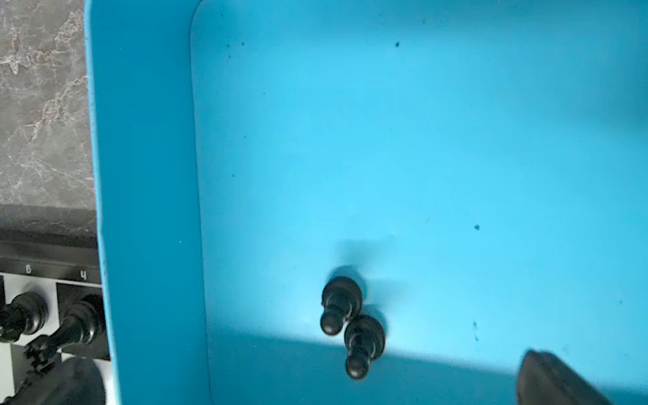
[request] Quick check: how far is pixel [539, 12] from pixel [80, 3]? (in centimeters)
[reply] 19.2 centimeters
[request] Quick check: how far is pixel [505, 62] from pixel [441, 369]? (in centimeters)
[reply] 10.7 centimeters
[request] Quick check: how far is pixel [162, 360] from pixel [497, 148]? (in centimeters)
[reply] 13.8 centimeters
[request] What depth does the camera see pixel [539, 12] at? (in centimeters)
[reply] 14.0 centimeters
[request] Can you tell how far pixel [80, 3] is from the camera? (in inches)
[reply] 7.5 inches
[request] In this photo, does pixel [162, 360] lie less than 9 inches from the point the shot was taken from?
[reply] yes
